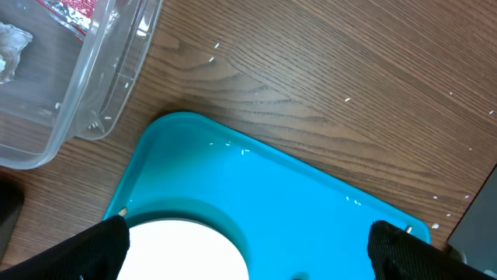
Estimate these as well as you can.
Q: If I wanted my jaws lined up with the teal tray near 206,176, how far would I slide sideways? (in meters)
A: Left by 0.049 meters.
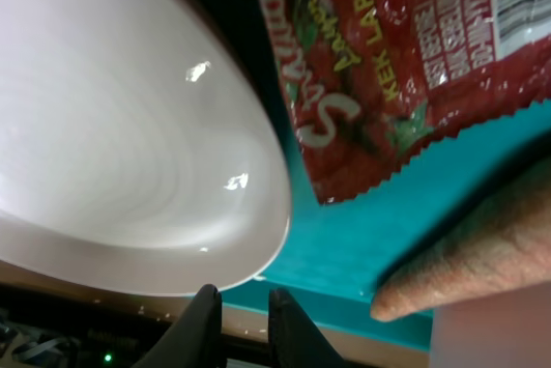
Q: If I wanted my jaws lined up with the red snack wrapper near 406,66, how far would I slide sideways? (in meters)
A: Right by 0.034 meters.
